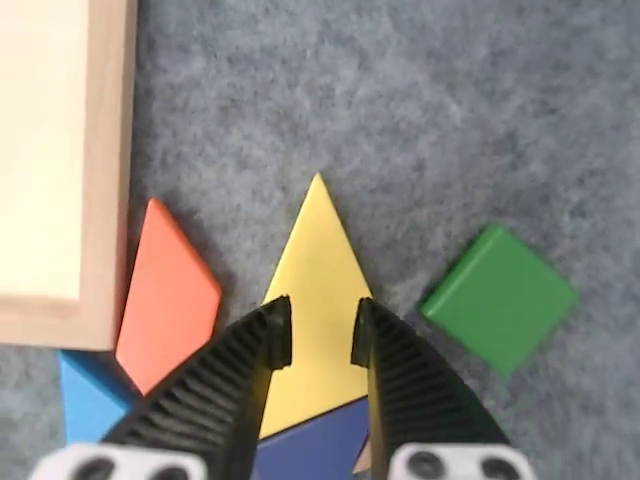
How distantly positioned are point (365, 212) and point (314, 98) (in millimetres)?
38

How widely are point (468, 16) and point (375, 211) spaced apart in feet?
0.20

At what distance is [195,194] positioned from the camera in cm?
13.8

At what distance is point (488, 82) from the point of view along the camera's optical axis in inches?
5.35

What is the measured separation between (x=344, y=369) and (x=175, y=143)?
3.46 inches

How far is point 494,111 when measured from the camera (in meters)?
0.14

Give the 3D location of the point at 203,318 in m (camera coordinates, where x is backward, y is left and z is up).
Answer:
(-0.139, 0.034, -0.026)

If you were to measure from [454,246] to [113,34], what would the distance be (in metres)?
0.12

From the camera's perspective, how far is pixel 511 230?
0.470 ft

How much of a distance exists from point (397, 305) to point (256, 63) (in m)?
0.09

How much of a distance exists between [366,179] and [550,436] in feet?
0.35

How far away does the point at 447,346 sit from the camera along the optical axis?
0.15 metres

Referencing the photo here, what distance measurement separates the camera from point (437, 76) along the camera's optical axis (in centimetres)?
13.5

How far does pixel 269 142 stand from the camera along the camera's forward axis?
0.448 feet

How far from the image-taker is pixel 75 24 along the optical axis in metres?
0.13

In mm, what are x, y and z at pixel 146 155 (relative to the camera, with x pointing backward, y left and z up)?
(-136, 51, 24)

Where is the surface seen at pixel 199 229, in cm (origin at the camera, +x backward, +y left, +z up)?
(-14.0, 3.6, 0.2)

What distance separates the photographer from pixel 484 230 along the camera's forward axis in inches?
5.61
